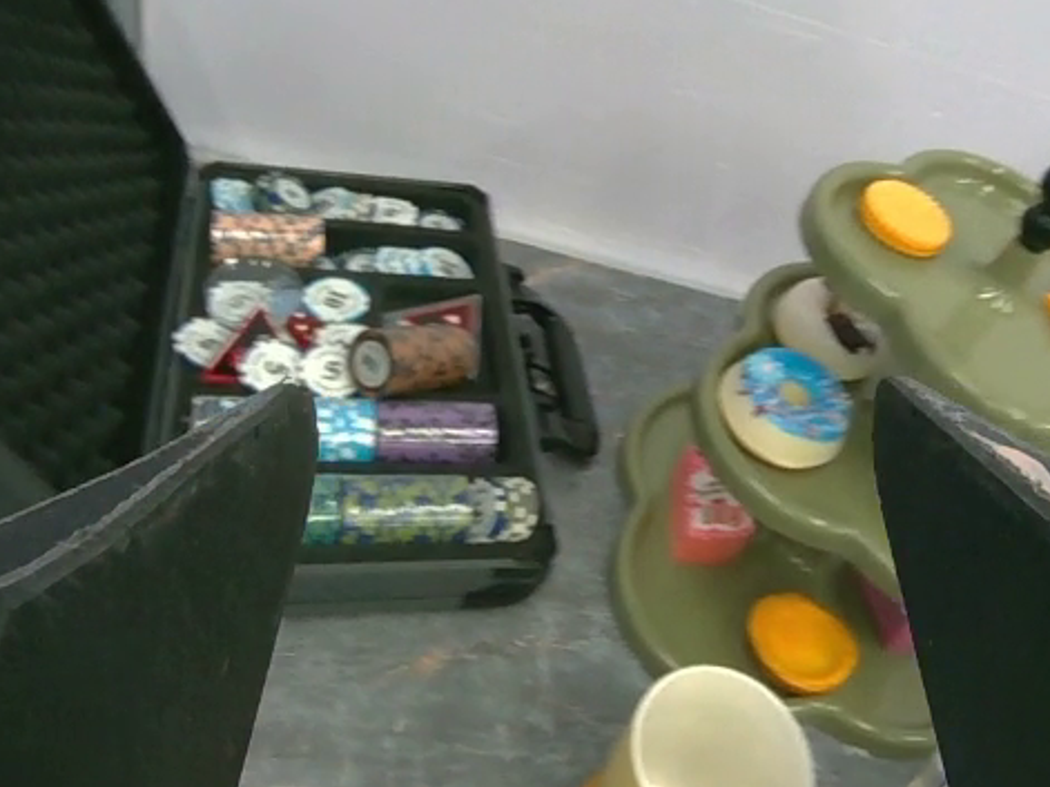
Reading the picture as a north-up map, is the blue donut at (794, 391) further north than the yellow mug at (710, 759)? yes
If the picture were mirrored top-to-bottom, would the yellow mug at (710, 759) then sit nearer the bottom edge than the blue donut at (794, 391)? no
